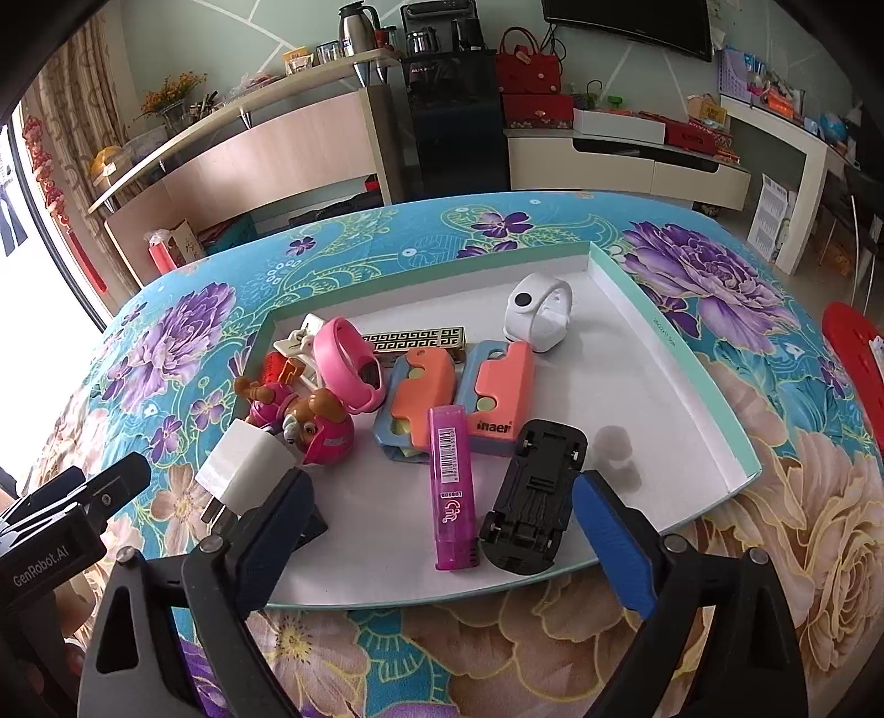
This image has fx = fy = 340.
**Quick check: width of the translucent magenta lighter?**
1.9 cm.

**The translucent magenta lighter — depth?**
16.0 cm.

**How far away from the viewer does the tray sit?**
20.4 cm.

